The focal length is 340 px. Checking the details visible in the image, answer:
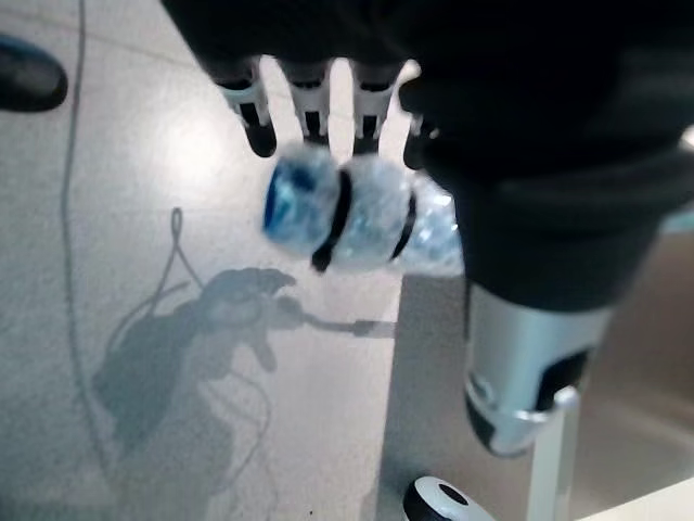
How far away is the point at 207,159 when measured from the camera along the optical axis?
41.4 centimetres

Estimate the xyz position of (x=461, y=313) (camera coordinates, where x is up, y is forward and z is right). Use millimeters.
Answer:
(-60, 568, 180)

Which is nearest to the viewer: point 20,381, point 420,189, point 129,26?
point 420,189

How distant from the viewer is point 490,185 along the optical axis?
0.216ft

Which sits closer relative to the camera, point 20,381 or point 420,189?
point 420,189

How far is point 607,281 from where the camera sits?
7.3 cm

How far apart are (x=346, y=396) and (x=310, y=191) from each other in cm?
38.4

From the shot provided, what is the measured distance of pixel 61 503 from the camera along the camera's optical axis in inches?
13.84

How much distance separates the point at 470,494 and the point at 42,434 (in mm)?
596

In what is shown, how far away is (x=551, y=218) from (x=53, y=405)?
0.465m

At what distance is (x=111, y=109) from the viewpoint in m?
0.375

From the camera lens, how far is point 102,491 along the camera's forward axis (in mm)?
367

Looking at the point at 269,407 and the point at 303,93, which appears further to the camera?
the point at 269,407

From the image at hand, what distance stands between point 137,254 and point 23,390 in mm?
168

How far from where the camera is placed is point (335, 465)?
479mm

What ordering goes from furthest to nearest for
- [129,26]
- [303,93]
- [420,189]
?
[129,26]
[420,189]
[303,93]

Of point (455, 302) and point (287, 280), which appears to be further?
point (455, 302)

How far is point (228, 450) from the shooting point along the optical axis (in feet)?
1.373

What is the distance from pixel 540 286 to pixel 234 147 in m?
0.431

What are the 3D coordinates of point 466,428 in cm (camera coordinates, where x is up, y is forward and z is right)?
(-25.3, 57.1, 19.0)

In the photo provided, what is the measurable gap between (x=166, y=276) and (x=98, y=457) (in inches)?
8.05

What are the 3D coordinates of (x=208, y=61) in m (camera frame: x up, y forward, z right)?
(0.063, 0.101, -0.042)

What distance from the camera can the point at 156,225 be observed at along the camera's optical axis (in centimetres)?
38.8
